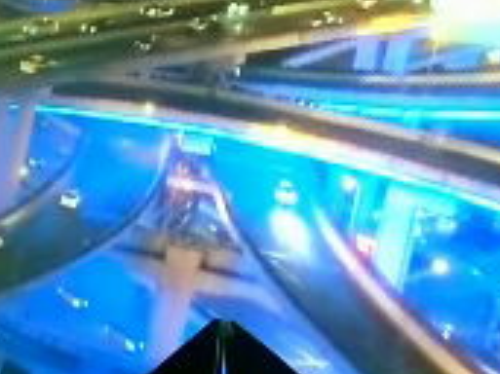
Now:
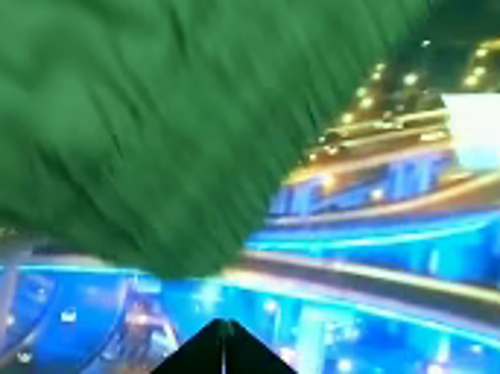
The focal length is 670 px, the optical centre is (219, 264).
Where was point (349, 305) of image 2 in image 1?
[449, 191]
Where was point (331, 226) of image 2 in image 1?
[435, 91]
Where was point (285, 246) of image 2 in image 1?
[372, 112]
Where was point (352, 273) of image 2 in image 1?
[456, 152]
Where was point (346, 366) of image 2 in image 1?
[437, 264]
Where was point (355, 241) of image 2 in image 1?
[461, 110]
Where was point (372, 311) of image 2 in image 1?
[478, 201]
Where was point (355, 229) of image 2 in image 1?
[463, 95]
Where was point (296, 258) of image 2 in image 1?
[382, 127]
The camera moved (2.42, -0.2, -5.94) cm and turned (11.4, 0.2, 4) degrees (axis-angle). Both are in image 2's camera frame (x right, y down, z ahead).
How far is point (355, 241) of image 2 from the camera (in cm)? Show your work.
Same point in image 1: (461, 110)
Lens distortion: small
Without the rotation = (461, 110) rotated by (-11.4, -0.2, -4) degrees = (445, 230)
Parallax in x = 445 − 355 = 90 px
Pixels from centre = 445 − 219 = 226 px
Depth = (focal length × move right − pixels from centre × move ahead) ÷ parallax = (670 × 2.42 − 226 × (-5.94)) ÷ 90 = (1621.4 − (-1342.44)) ÷ 90 = 2963.84 ÷ 90 = 32.9 cm
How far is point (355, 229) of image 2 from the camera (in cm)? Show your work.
Same point in image 1: (463, 95)
Lens distortion: small
Without the rotation = (463, 95) rotated by (-11.4, -0.2, -4) degrees = (445, 216)
Parallax in x = 445 − 355 = 90 px
Pixels from centre = 445 − 219 = 226 px
Depth = (focal length × move right − pixels from centre × move ahead) ÷ parallax = (670 × 2.42 − 226 × (-5.94)) ÷ 90 = (1621.4 − (-1342.44)) ÷ 90 = 2963.84 ÷ 90 = 32.9 cm
